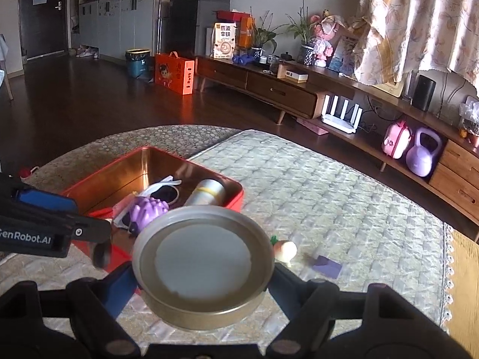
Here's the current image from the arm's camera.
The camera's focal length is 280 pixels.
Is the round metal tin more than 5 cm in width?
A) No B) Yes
B)
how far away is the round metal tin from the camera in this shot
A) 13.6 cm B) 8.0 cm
A)
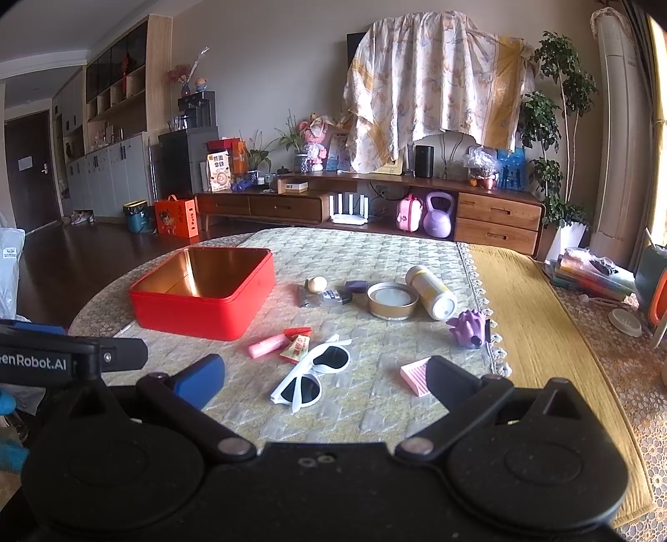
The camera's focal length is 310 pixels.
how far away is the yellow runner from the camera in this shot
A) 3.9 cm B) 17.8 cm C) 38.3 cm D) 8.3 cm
C)
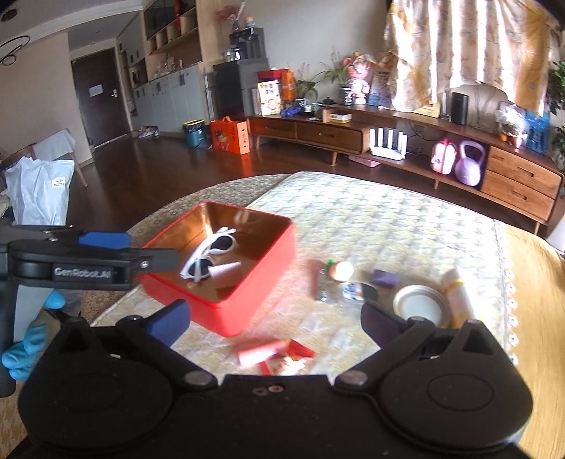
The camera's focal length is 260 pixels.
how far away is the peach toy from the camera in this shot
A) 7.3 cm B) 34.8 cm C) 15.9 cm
B)
